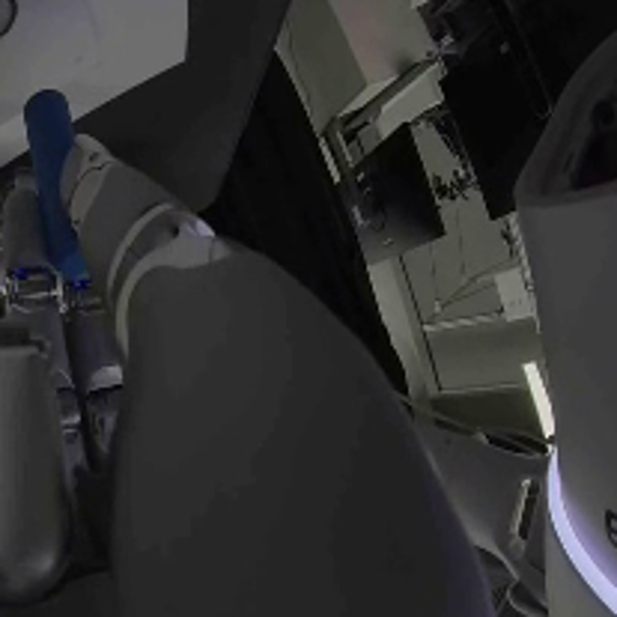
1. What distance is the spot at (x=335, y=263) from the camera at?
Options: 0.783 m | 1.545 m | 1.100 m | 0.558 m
1.545 m
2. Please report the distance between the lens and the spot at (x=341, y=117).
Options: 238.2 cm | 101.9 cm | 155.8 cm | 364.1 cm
155.8 cm
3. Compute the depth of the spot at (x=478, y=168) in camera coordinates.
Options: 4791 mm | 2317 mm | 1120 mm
1120 mm
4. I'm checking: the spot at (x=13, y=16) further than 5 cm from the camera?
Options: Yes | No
Yes
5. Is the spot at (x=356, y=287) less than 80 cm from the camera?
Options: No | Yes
No
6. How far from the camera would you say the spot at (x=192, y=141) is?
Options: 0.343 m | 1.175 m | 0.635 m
0.343 m
